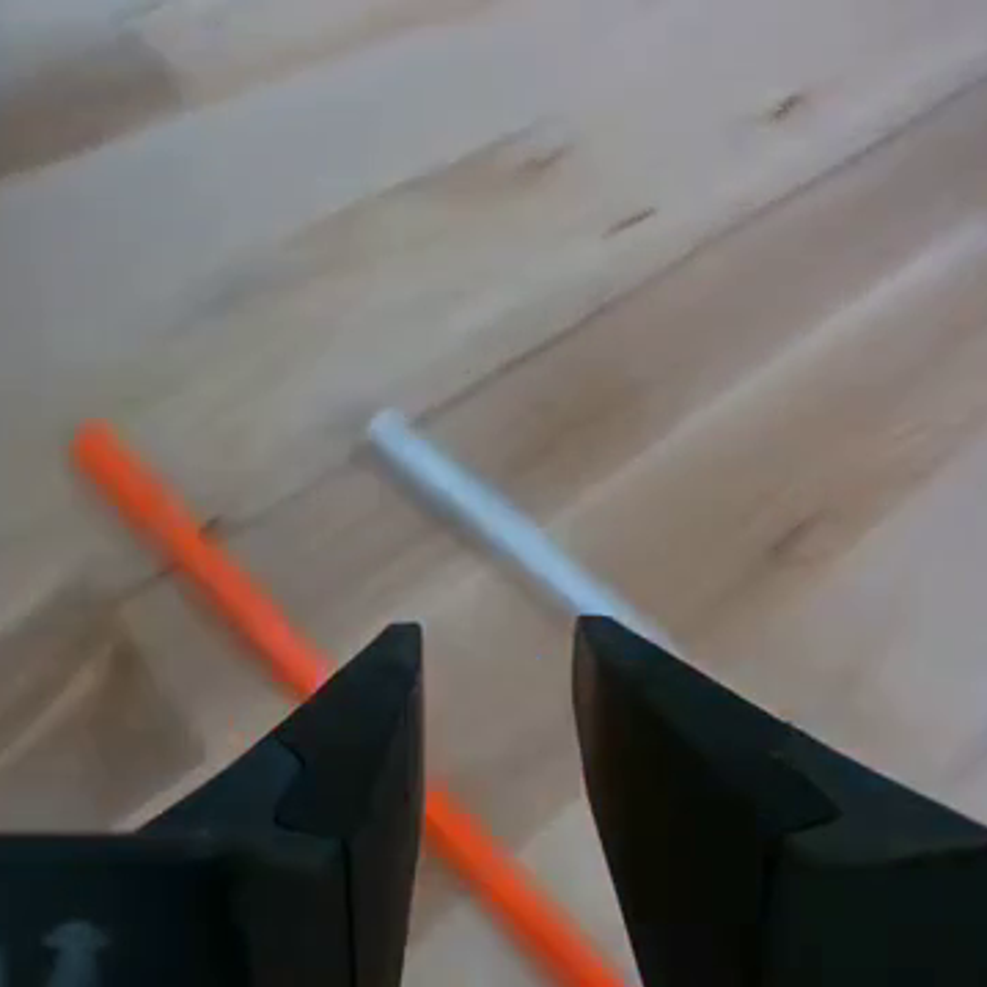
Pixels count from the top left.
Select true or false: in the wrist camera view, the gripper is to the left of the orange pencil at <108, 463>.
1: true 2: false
2
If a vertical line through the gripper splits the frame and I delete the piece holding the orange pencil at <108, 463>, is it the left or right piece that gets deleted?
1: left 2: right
1
